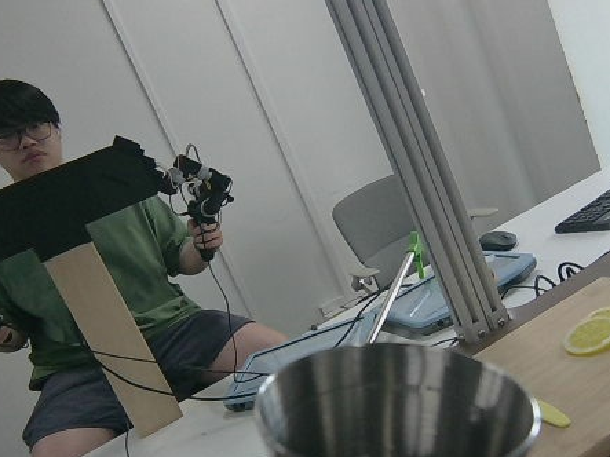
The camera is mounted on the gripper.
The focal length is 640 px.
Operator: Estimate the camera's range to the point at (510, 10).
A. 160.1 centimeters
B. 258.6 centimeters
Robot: B
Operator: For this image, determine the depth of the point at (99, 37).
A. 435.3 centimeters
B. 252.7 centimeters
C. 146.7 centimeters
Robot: B
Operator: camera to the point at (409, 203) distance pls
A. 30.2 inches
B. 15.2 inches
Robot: A
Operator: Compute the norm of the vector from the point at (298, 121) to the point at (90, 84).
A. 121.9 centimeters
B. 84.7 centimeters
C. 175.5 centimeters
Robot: B
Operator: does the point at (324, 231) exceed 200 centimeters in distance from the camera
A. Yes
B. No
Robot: A
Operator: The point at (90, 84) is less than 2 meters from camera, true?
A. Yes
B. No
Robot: B
